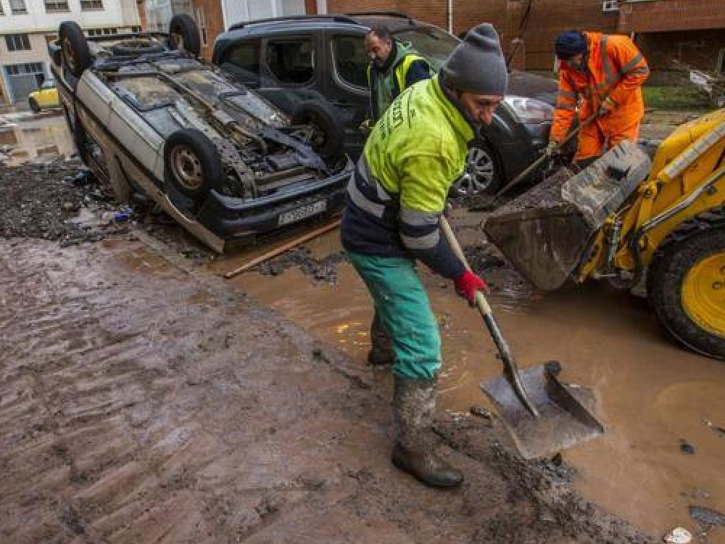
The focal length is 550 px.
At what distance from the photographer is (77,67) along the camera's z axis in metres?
6.46

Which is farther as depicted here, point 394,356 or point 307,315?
point 307,315

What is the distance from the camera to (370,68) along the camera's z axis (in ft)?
16.7

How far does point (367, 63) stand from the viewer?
6.56 metres

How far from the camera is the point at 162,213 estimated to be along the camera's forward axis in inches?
254

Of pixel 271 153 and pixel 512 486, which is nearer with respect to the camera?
pixel 512 486

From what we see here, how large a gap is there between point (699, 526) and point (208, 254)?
178 inches

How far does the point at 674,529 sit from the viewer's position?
93.0 inches

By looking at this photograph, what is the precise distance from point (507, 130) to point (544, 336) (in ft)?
9.41

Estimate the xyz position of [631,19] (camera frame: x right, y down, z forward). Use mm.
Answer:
(5982, -5636, 12568)

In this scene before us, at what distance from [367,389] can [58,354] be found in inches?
88.5

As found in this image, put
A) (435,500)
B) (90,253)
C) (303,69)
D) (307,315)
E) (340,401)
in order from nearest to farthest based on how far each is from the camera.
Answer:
(435,500)
(340,401)
(307,315)
(90,253)
(303,69)

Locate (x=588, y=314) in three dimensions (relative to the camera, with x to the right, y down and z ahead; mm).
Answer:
(1611, 303, 4017)

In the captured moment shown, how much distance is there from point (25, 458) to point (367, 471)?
1.79m

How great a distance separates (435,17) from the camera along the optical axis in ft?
48.6

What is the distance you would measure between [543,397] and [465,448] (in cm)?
46

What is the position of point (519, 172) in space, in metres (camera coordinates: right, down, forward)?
(1.68, -1.07, 5.99)

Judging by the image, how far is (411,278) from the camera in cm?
256

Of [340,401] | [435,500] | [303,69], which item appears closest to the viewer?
[435,500]

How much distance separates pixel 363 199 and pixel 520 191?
412cm

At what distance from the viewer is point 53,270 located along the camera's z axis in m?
5.29

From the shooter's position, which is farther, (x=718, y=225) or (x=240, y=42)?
(x=240, y=42)

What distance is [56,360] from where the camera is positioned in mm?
3689
